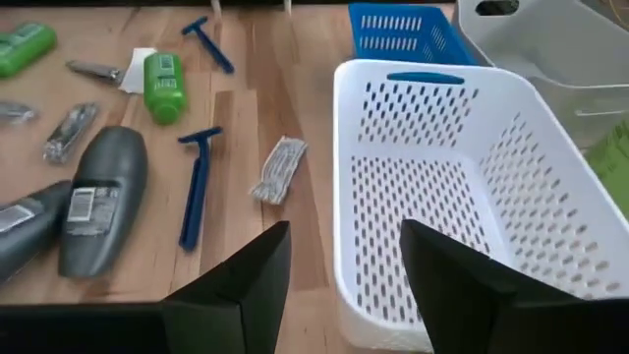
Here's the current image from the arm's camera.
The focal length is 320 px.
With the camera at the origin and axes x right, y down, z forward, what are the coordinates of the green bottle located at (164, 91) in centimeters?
[-15.2, -8.2, 30.8]
